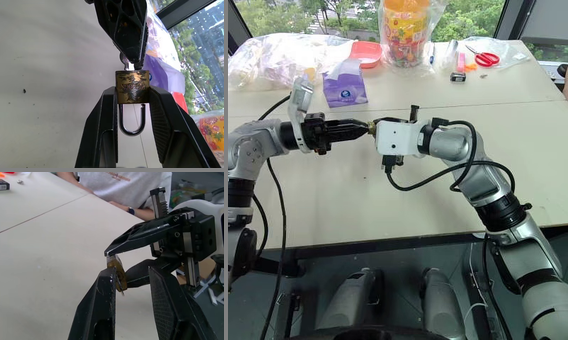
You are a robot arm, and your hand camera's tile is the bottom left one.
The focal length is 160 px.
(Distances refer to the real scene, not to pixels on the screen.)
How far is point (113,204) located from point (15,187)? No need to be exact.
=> 16 in or so.
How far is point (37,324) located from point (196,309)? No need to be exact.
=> 7 in or so.
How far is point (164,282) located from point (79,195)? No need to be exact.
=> 21 in or so.
